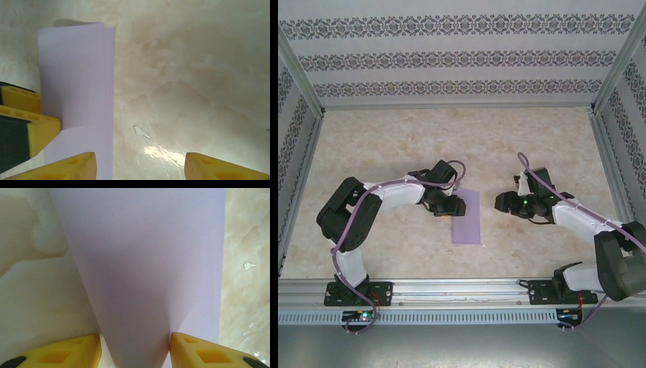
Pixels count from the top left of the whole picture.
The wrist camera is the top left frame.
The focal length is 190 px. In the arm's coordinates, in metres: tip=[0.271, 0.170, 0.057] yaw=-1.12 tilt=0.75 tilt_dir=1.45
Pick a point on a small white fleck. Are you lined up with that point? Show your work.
Small white fleck: at (140, 131)
Where the gripper would land if lowered vertically: (181, 138)
Error right in the image ≈ -0.035 m
Error up in the image ≈ -0.001 m
Image right, in the arm's axes = (cos(yaw), sin(yaw)) = (cos(-1.12), sin(-1.12)) = (0.436, -0.900)
Image up, in the arm's axes = (-sin(yaw), cos(yaw)) = (0.900, 0.436)
Move = error right × image right + error up × image up = -0.035 × (0.436, -0.900) + (-0.001) × (0.900, 0.436) = (-0.016, 0.031) m
Target = tip + move = (0.271, 0.170) + (-0.016, 0.031) = (0.255, 0.201) m
Length of the move = √((-0.016)² + 0.031²) = 0.035 m
Lined up (within 0.02 m)? 0.035 ≥ 0.02, so no
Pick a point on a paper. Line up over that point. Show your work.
Paper: at (79, 95)
Where the gripper would land if lowered vertically: (181, 138)
Error right in the image ≈ -0.116 m
Error up in the image ≈ 0.025 m
Image right, in the arm's axes = (cos(yaw), sin(yaw)) = (cos(-1.12), sin(-1.12)) = (0.436, -0.900)
Image up, in the arm's axes = (-sin(yaw), cos(yaw)) = (0.900, 0.436)
Move = error right × image right + error up × image up = -0.116 × (0.436, -0.900) + 0.025 × (0.900, 0.436) = (-0.028, 0.115) m
Target = tip + move = (0.271, 0.170) + (-0.028, 0.115) = (0.243, 0.285) m
Length of the move = √((-0.028)² + 0.115²) = 0.118 m
Already lined up (within 0.02 m)? 0.118 ≥ 0.02, so no
